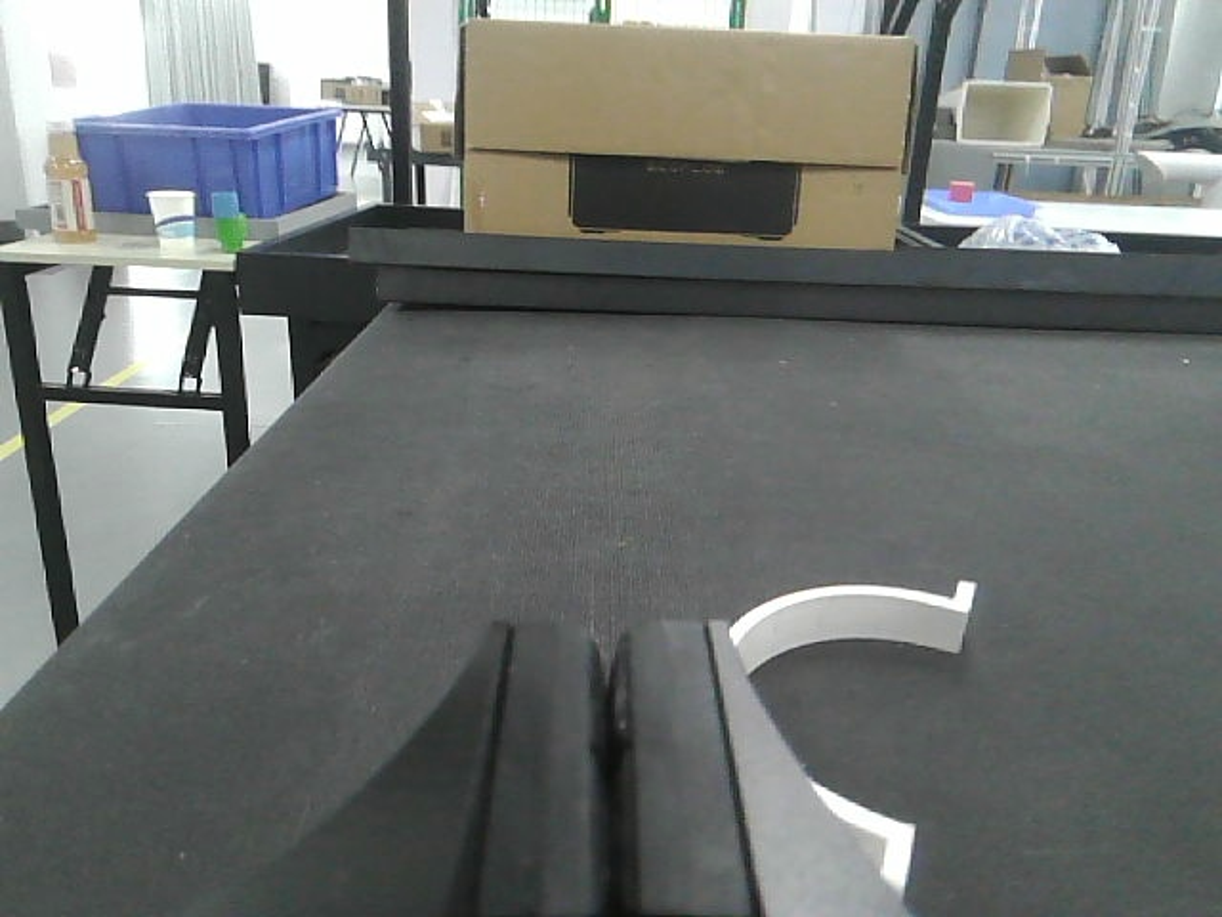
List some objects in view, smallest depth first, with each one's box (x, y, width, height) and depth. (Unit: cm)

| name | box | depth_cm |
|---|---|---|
| white curved plastic part | [729, 581, 247, 311] | 41.2 |
| cardboard box | [460, 21, 455, 227] | 100.1 |
| green cup | [216, 214, 32, 38] | 148.0 |
| white paper cup | [147, 189, 50, 61] | 150.2 |
| brown bottle | [44, 122, 53, 121] | 152.3 |
| blue plastic crate | [76, 103, 264, 115] | 163.4 |

